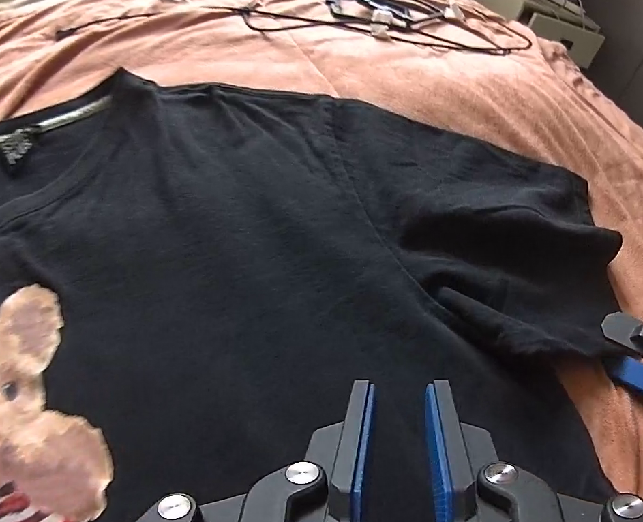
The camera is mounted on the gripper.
- point (x=627, y=396) depth: 7 inches
- black T-shirt (x, y): (x=230, y=233)
